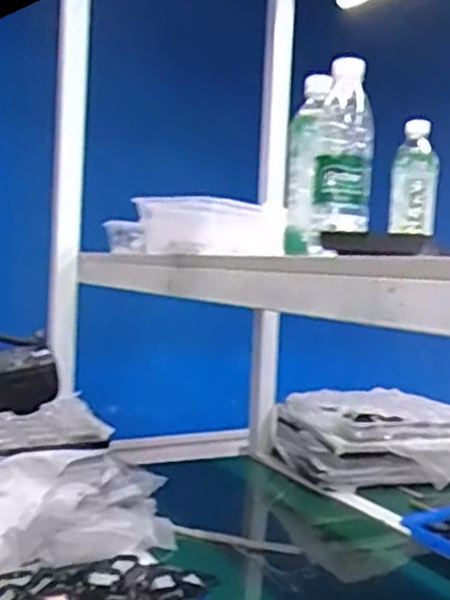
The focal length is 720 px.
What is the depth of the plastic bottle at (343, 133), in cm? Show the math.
Edge pixels: (351, 55), (339, 232)
Real size: about 20.2 cm
Apparent size = sqrt((351 - 339)^2 + (232 - 55)^2) = 177 px
Depth = focal length * real size / apparent size = 720 * 20.2 / 177 = 82.2 cm
